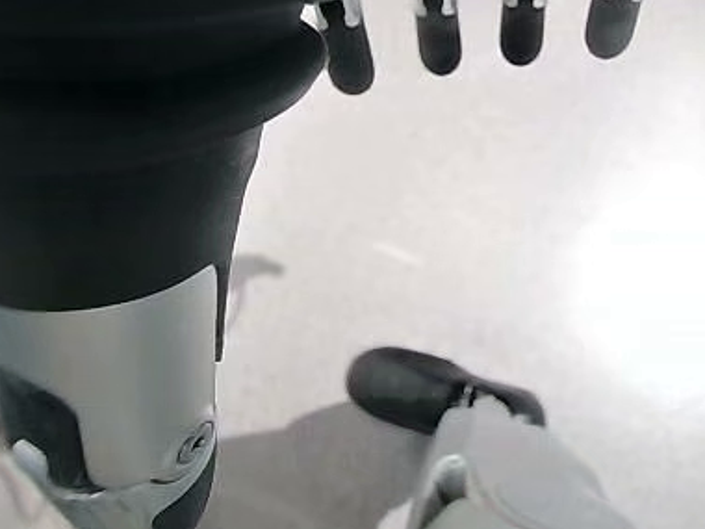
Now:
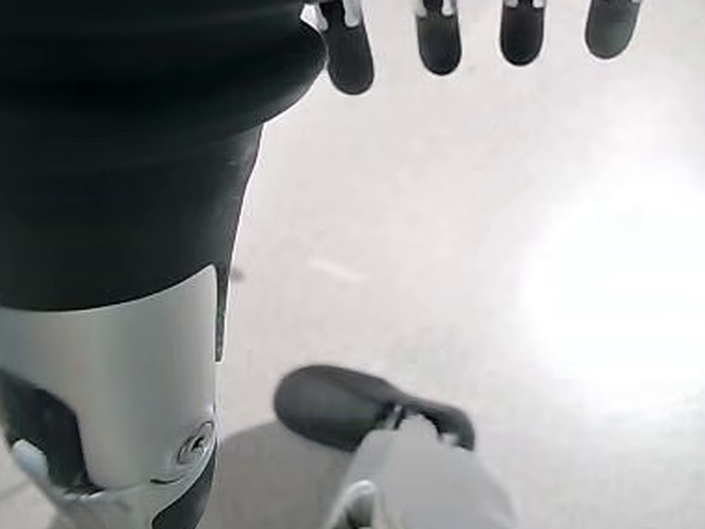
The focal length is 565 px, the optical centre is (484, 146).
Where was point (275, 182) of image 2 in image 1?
[338, 170]
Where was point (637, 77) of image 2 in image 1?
[698, 51]
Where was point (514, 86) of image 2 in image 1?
[571, 66]
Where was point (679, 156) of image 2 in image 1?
out of view
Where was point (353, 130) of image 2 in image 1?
[411, 117]
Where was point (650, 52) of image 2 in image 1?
out of view
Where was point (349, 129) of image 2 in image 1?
[407, 115]
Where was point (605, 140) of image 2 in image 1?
[667, 117]
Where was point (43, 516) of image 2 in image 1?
hidden
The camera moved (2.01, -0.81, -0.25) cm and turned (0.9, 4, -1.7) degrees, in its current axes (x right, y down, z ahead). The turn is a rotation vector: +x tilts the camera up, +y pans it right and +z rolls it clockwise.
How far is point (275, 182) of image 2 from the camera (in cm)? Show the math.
Match in image 1: (338, 170)
Lens distortion: small
Without the rotation = (338, 170) rotated by (-0.9, -4, 1.7) degrees = (294, 174)
Shift in x = 294 - 275 = 19 px
Pixels from centre = 294 - 484 = -190 px
Depth = (focal length * move right - pixels from centre * move ahead) / shift = (565 * 2.01 - (-190) * (-0.25)) / 19 = (1135.65 - 47.5) / 19 = 1088.15 / 19 = 57.3 cm
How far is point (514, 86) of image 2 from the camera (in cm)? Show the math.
Match in image 1: (571, 66)
Lens distortion: small
Without the rotation = (571, 66) rotated by (-0.9, -4, 1.7) degrees = (533, 78)
Shift in x = 533 - 514 = 19 px
Pixels from centre = 533 - 484 = 49 px
Depth = (focal length * move right - pixels from centre * move ahead) / shift = (565 * 2.01 - 49 * (-0.25)) / 19 = (1135.65 - (-12.25)) / 19 = 1147.9 / 19 = 60.4 cm
